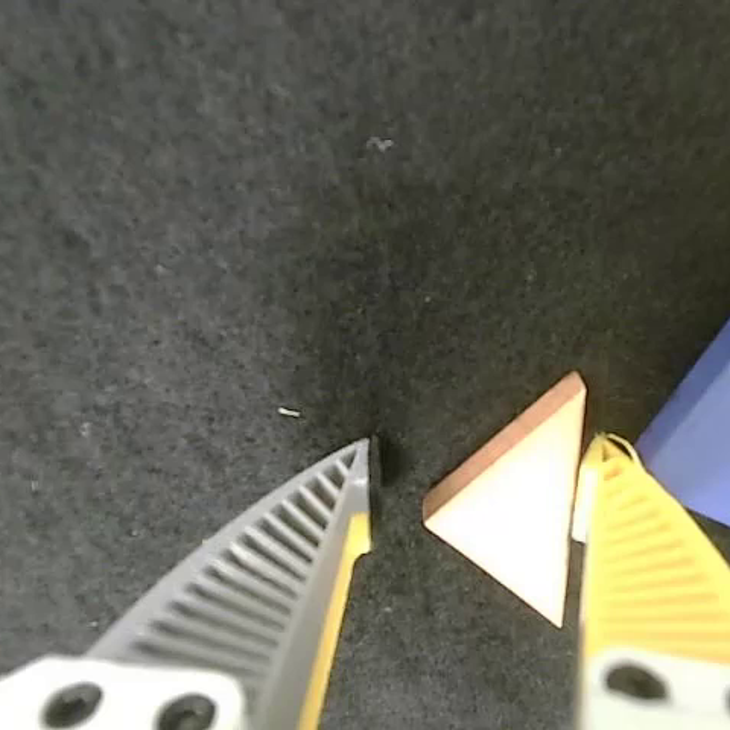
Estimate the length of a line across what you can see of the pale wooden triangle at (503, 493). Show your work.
True size ≈ 2.3 cm
Edges: (437, 486), (573, 501)
Size in the image = √((573 - 437)² + (501 - 486)²) = 137 px
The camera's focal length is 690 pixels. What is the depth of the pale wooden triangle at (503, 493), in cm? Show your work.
Depth = focal length × true size / size in the image = 690 × 2.3 / 137 = 11.6 cm
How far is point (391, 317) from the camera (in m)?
0.103
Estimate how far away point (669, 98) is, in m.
0.091
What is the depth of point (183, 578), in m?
0.090
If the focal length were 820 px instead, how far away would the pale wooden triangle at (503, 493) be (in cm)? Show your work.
Depth = focal length × true size / size in the image = 820 × 2.3 / 137 = 13.8 cm
